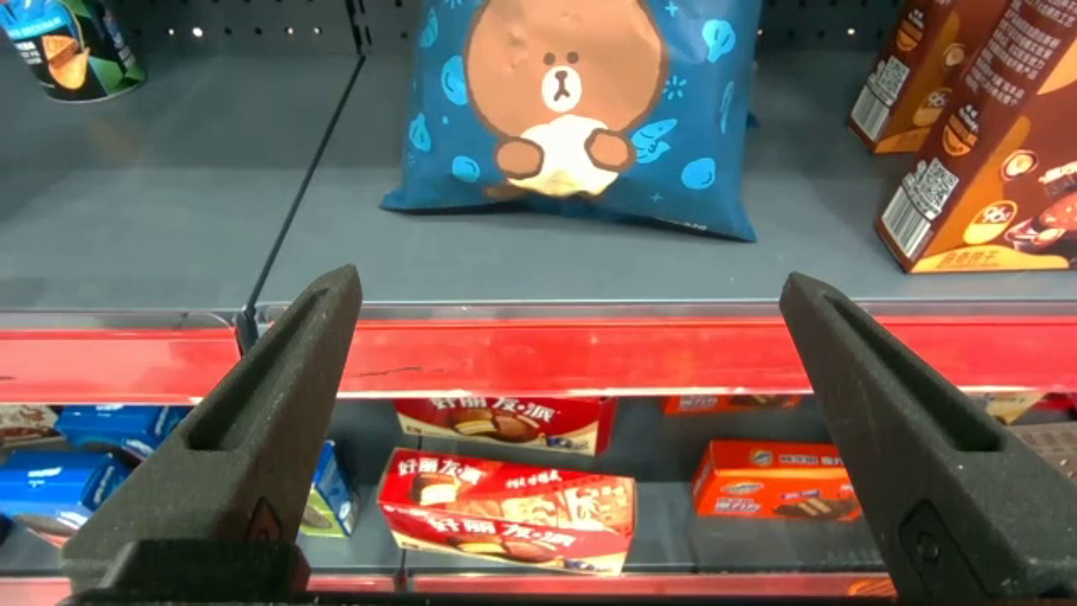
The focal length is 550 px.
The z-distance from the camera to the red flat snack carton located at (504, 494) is 55 cm.
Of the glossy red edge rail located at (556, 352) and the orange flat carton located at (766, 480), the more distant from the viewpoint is the orange flat carton.
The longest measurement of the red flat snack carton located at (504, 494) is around 25 cm.
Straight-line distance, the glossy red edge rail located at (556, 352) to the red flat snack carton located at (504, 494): 31 cm.
